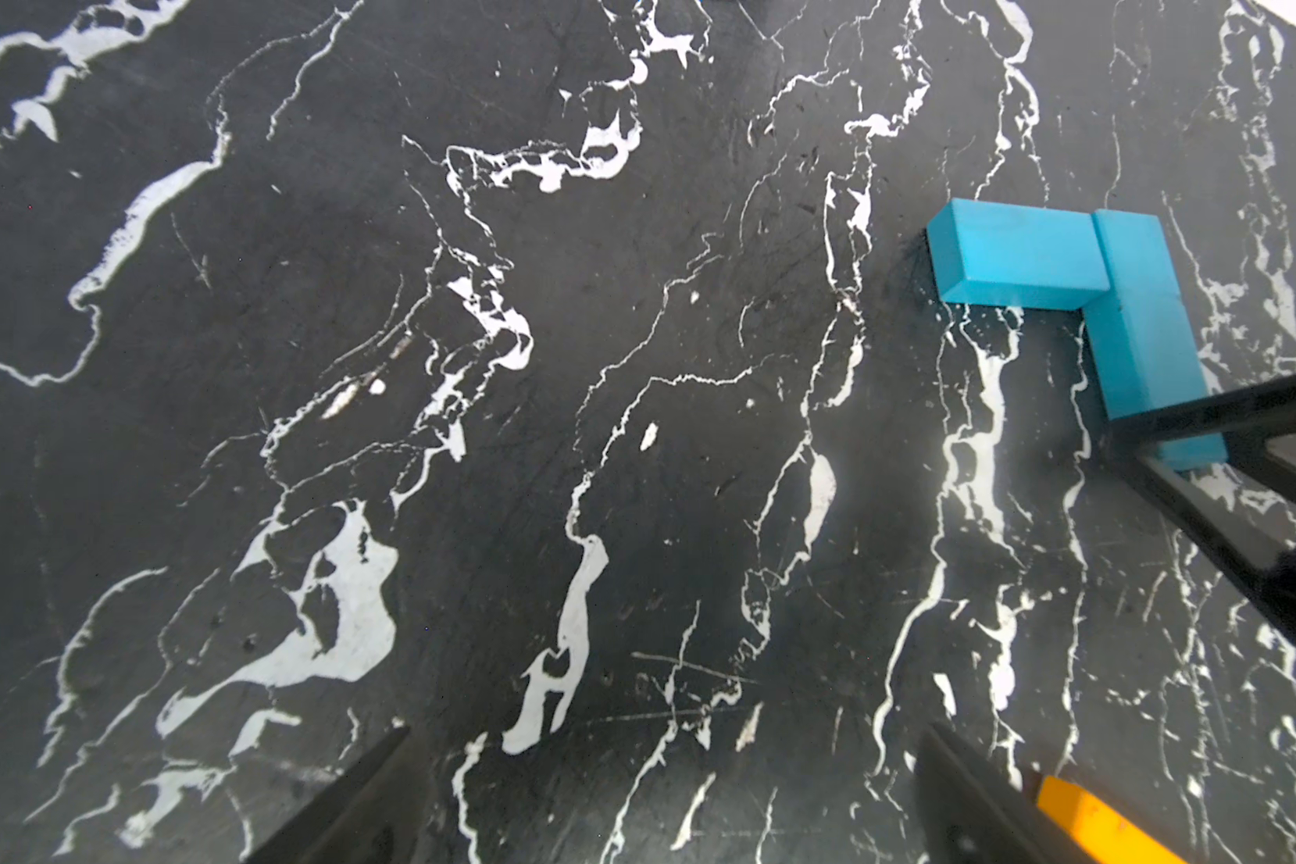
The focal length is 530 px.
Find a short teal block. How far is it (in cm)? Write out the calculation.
Pixel: (1013, 255)
Endpoints: (930, 249), (1104, 261)
Apparent size = sqrt((1104 - 930)^2 + (261 - 249)^2) = 174 px
Physical size ≈ 6.3 cm
Depth = focal length * physical size / apparent size = 530 * 6.3 / 174 = 19.2 cm
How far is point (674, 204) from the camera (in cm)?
17.5
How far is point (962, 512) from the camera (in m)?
0.169
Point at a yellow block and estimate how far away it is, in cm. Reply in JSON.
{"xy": [1102, 825], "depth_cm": 13.7}
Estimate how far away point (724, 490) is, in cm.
15.4
